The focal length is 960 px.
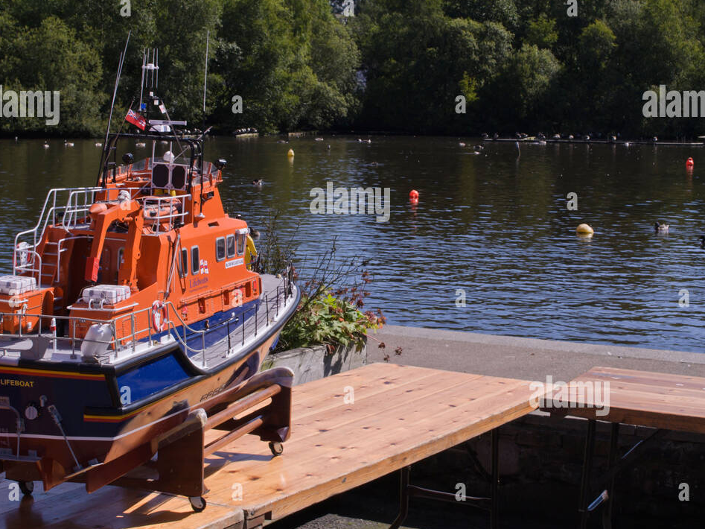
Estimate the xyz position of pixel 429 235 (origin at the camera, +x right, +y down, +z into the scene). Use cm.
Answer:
(287, -108, 3605)

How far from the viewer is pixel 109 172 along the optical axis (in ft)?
40.9

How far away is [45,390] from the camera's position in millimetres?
7905

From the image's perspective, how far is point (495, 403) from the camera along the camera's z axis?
9.44 m

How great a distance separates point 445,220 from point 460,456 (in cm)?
2895

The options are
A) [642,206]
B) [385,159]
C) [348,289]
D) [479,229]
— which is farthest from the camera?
[385,159]

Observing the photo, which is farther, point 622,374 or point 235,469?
point 622,374

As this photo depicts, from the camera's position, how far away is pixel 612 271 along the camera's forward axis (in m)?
29.7

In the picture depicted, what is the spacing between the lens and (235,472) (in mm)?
7897

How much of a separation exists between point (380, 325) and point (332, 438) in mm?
6263

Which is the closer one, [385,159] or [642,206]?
[642,206]

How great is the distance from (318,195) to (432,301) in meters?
23.2

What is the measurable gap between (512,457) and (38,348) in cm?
580

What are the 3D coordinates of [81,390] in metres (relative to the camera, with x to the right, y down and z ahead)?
(-2.22, 1.03, 7.94)

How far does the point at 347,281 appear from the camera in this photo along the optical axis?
26368 millimetres

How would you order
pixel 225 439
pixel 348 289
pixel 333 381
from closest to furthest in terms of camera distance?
pixel 225 439 < pixel 333 381 < pixel 348 289

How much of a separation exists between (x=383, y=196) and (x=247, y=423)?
40.3m

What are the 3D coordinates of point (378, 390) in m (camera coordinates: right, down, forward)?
(0.27, 1.31, 10.09)

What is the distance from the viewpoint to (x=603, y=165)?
6943 cm

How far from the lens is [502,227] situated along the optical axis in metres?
38.6

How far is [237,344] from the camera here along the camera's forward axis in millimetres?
11239

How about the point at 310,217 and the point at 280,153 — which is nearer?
the point at 310,217

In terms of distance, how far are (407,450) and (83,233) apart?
15.8ft
